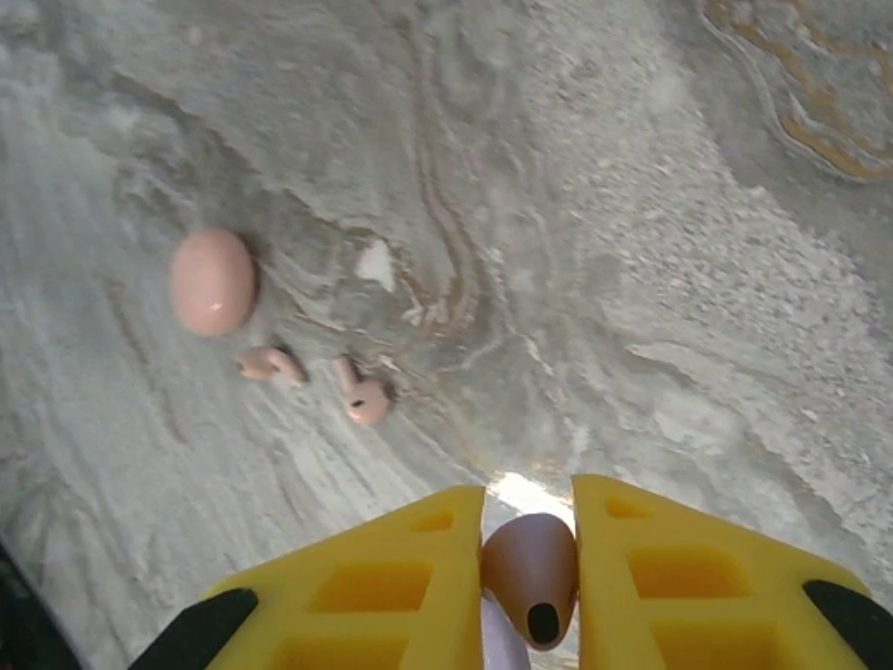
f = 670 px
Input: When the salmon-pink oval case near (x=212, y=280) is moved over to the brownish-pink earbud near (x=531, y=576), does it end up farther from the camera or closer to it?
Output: closer
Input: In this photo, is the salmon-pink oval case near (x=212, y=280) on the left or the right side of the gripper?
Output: left
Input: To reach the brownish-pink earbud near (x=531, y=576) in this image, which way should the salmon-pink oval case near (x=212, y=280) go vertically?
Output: down
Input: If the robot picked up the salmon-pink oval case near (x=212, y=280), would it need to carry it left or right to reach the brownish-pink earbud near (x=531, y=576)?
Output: right
